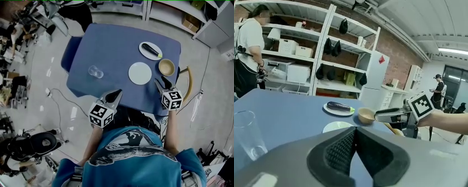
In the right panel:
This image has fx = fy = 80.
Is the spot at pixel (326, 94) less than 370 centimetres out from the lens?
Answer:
Yes.
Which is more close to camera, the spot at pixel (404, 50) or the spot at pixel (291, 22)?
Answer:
The spot at pixel (291, 22).
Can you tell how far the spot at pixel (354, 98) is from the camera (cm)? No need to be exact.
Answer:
203 centimetres.
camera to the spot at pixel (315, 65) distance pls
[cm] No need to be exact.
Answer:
123 centimetres.
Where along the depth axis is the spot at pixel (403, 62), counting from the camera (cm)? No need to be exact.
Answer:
276 centimetres.
